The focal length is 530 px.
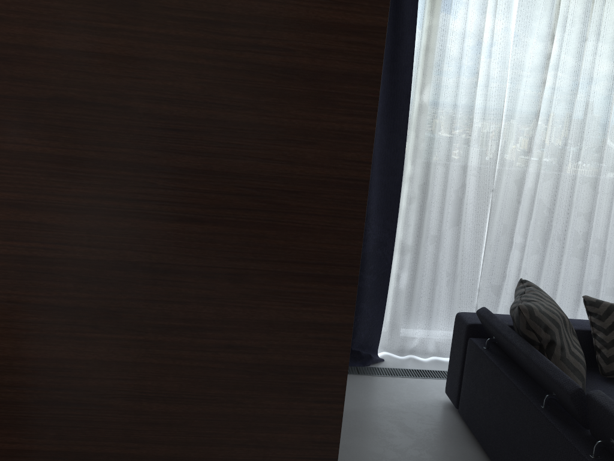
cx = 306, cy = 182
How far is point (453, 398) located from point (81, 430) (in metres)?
1.96

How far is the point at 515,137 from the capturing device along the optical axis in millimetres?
3321

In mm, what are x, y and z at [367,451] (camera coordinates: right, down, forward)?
(273, 1201, 2376)

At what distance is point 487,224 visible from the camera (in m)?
3.33

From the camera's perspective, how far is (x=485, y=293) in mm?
3405

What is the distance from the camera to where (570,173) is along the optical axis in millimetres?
3344

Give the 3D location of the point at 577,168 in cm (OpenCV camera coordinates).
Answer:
(170, -9, 333)

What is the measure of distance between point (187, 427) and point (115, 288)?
0.46m

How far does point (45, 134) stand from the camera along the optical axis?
4.55ft

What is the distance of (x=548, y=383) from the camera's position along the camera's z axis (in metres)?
2.02

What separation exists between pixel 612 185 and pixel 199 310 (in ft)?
9.68

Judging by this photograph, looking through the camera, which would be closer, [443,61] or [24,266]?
[24,266]

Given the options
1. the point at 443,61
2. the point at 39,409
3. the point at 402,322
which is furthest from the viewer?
the point at 402,322

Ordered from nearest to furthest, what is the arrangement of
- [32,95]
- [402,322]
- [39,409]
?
1. [32,95]
2. [39,409]
3. [402,322]

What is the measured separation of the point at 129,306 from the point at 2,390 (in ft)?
1.38

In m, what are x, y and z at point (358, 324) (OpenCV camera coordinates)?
(0.32, 0.86, 3.25)

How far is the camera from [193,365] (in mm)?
1501

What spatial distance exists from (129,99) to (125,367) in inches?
29.3

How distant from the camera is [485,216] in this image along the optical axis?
3.32m

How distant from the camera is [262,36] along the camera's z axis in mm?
1407

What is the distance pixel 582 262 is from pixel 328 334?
2520 mm

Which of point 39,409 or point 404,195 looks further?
point 404,195

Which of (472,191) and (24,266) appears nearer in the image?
(24,266)
